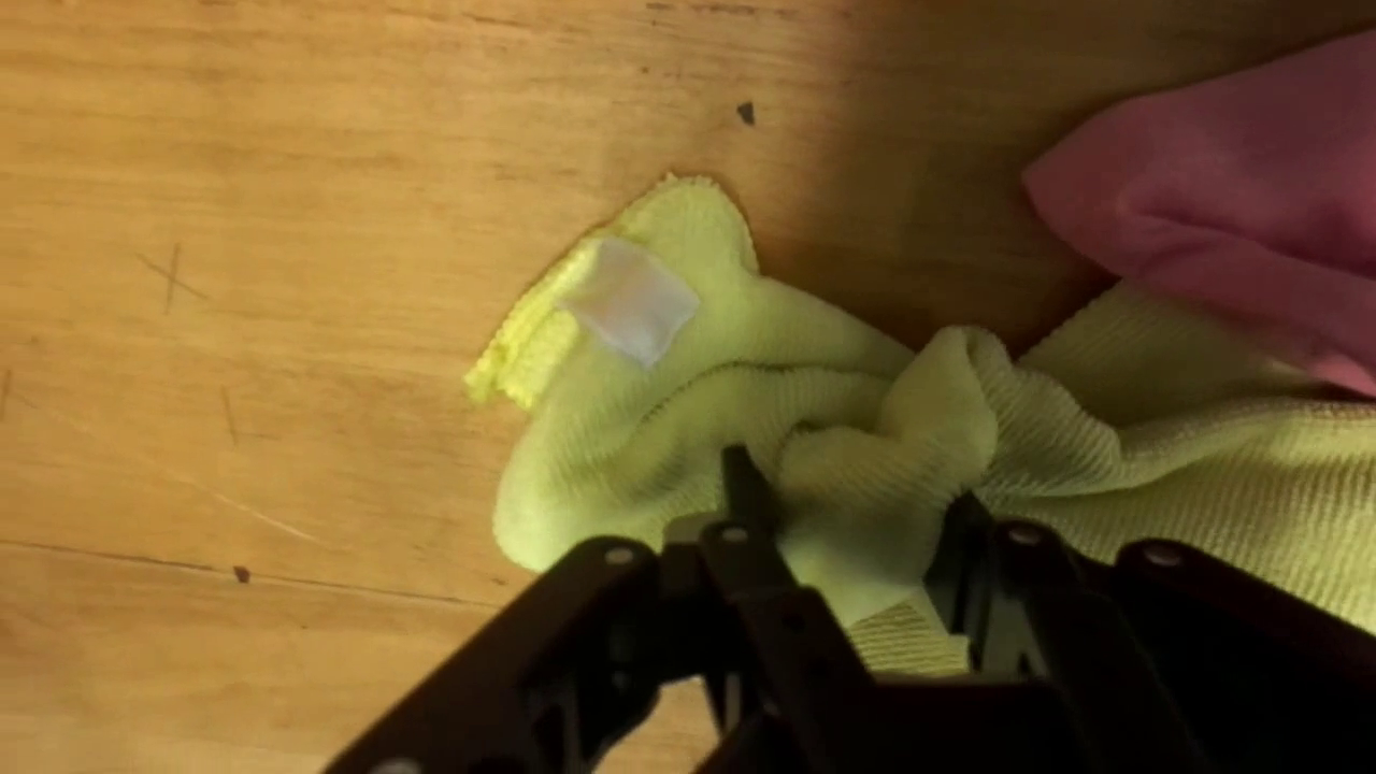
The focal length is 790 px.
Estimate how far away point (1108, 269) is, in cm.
15.3
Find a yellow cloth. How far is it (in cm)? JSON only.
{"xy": [1144, 433], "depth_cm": 15.2}
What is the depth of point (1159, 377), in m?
0.156
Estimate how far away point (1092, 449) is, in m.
0.148
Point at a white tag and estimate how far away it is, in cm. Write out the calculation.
Location: (632, 302)
Edge pixels: (591, 270), (676, 334)
Span in the image = sqrt((676 - 591)**2 + (334 - 270)**2) = 106 px
Actual span ~ 2.2 cm
Distance from the camera = focal length * actual span / span in the image = 790 * 2.2 / 106 = 16.4 cm
